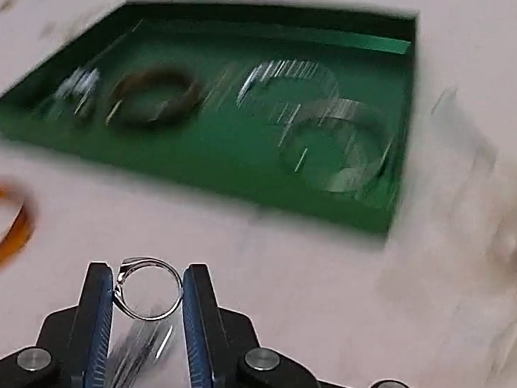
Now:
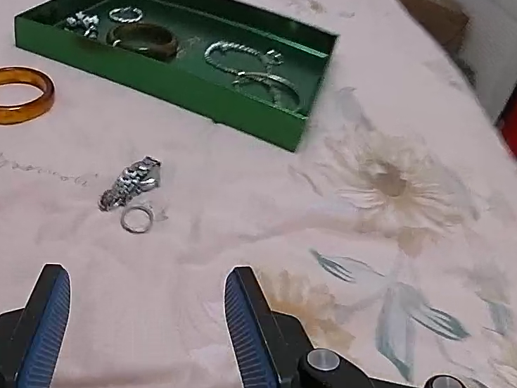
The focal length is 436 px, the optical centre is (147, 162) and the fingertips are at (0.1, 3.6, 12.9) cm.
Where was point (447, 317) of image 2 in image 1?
out of view
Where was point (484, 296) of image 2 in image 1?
out of view
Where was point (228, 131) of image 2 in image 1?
[283, 224]
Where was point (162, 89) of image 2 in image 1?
[183, 172]
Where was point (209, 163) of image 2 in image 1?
[260, 290]
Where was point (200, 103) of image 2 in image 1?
[236, 192]
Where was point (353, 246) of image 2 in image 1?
out of view
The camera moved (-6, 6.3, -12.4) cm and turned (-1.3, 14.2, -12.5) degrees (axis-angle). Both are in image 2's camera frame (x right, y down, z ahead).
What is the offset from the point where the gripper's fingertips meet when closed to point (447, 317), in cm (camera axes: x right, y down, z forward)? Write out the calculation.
In image 1: out of view, so can't triangulate
Estimated depth ≈ 21.9 cm
Right of the camera ≈ 19.4 cm
Down from the camera ≈ 10.1 cm
Offset = (right, down, depth) - fingertips = (19.4, 10.1, 21.9) - (0.1, 3.6, 12.9) = (19.3, 6.5, 9.0) cm
If I closed now, would that point be between the fingertips? no
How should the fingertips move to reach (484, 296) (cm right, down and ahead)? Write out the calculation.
In image 1: out of view, so can't triangulate
Estimated depth ≈ 22.9 cm
Right of the camera ≈ 24.1 cm
Down from the camera ≈ 9.5 cm
Offset = (right, down, depth) - fingertips = (24.1, 9.5, 22.9) - (0.1, 3.6, 12.9) = (24.0, 5.9, 10.0) cm
If I closed now, would that point be between the fingertips? no
